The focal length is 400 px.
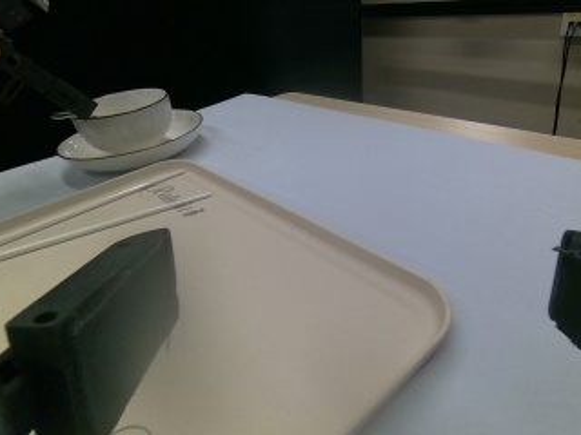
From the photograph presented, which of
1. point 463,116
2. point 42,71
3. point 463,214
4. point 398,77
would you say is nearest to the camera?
point 463,214

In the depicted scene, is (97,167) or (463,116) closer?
(97,167)

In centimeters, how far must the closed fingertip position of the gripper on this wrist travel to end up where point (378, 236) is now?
19.3

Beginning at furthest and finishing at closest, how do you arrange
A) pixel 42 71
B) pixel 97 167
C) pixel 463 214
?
pixel 97 167 → pixel 42 71 → pixel 463 214

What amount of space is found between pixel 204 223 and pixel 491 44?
1.416 m

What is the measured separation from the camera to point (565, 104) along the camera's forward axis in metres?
1.262

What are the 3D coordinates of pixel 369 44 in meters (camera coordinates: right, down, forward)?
(0.348, -0.761, 1.703)

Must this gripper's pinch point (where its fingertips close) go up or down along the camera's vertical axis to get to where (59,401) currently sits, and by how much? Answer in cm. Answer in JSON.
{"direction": "down", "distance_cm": 2.1}

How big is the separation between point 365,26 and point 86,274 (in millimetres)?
1849

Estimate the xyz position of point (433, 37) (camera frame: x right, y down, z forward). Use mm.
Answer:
(554, -703, 1483)

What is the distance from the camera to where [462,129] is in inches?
19.82

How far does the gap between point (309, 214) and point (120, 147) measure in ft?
0.869

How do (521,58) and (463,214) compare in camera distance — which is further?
(521,58)

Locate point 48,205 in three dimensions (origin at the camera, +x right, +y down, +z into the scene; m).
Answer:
(-0.237, -0.012, 0.409)

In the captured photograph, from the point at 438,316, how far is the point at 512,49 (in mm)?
1436

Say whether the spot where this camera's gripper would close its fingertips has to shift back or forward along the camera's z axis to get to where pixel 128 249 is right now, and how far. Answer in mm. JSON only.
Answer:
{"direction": "back", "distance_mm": 30}

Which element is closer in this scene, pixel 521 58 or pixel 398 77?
pixel 521 58

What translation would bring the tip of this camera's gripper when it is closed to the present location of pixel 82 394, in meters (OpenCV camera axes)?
(-0.050, 0.020, -0.049)

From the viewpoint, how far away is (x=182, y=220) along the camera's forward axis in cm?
36.2

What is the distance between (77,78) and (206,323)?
797 millimetres

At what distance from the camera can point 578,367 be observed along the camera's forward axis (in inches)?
7.08

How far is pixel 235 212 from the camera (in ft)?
1.170

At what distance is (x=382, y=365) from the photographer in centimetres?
20.0

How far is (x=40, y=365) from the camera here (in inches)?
2.35

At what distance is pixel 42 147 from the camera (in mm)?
875

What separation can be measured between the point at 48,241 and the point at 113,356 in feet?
1.150

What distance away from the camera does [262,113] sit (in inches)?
24.41
